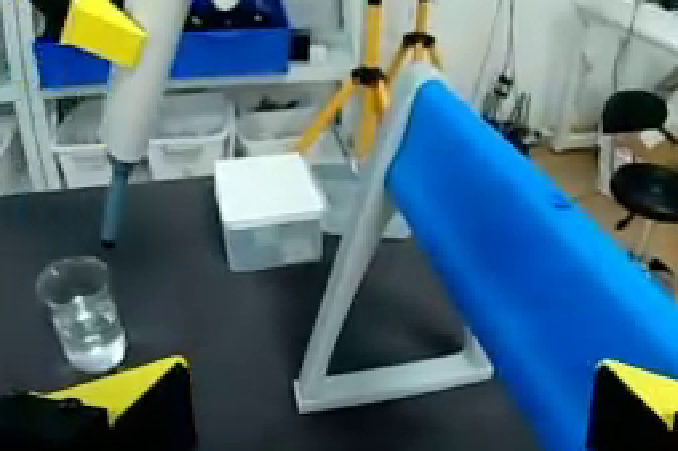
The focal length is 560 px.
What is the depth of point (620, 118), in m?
1.707
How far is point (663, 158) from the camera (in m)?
2.097
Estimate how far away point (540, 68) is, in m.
2.792
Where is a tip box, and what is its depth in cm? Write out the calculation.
Position in the image: (270, 206)
Opposite edges: (221, 218), (326, 202)
Span in the image = √((326 - 221)² + (218 - 202)²) = 106 px
Actual span ≈ 10.8 cm
Depth = focal length · actual span / span in the image = 560 · 10.8 / 106 = 57.1 cm
